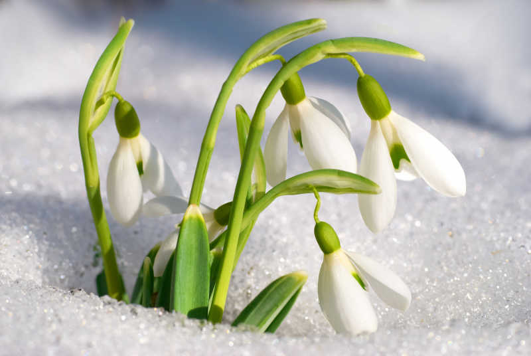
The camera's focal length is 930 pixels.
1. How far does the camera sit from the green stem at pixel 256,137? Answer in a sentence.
In camera coordinates, the green stem at pixel 256,137 has a depth of 19.2 cm.
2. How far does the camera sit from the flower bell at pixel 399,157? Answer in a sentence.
In camera coordinates, the flower bell at pixel 399,157 has a depth of 19.4 cm.
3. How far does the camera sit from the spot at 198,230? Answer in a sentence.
In camera coordinates, the spot at 198,230 has a depth of 20.2 cm.
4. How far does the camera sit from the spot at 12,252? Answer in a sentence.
In camera coordinates, the spot at 12,252 has a depth of 24.6 cm.
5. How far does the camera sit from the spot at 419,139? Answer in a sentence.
In camera coordinates, the spot at 419,139 has a depth of 18.8 cm.
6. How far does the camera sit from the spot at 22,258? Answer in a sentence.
In camera coordinates, the spot at 22,258 has a depth of 24.7 cm.
